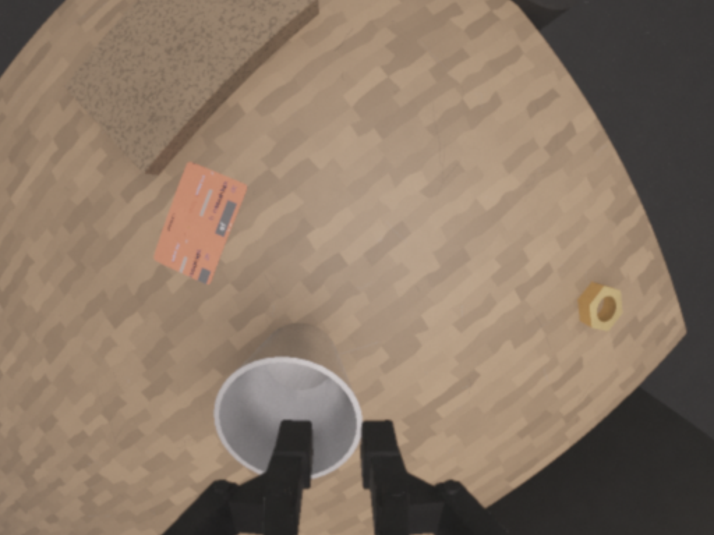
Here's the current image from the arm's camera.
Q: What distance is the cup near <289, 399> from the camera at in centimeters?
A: about 29.9 cm
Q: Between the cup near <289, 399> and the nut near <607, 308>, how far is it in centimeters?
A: about 29.9 cm
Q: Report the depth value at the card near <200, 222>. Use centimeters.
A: about 28.9 cm
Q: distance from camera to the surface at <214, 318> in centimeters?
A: about 30.4 cm
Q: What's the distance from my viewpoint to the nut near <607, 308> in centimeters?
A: about 31.7 cm
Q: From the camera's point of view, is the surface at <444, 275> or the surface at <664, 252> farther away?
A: the surface at <664, 252>
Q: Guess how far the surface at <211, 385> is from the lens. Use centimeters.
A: about 31.4 cm
